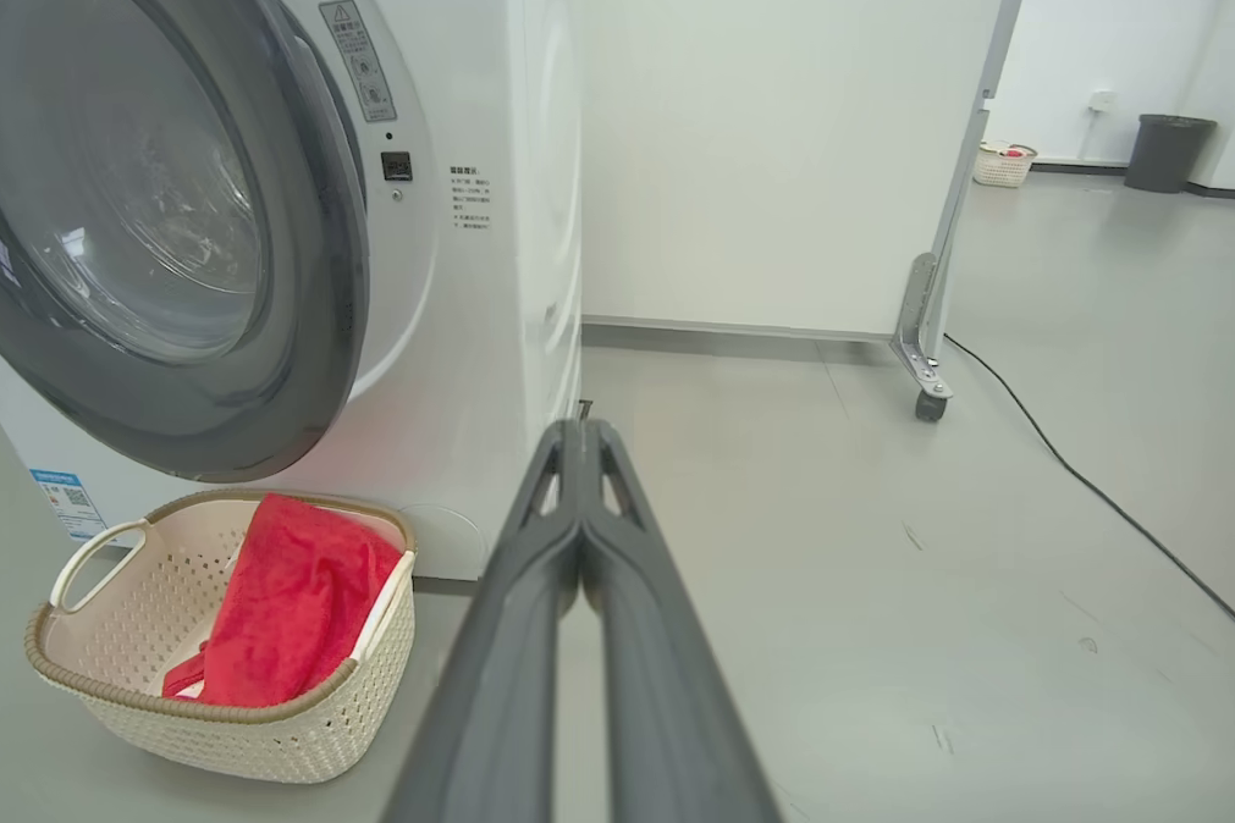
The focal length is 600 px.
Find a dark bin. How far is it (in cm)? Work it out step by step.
Pixel: (1165, 153)
Opposite edges: (1134, 145), (1197, 160)
Span in pixels = √((1197 - 1134)² + (160 - 145)²) = 65 px
Actual span ≈ 22.9 cm
Distance = focal length × actual span / span in pixels = 600 × 22.9 / 65 = 211.4 cm
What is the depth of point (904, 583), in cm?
68.4
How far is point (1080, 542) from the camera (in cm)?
73.0
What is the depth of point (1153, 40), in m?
2.37
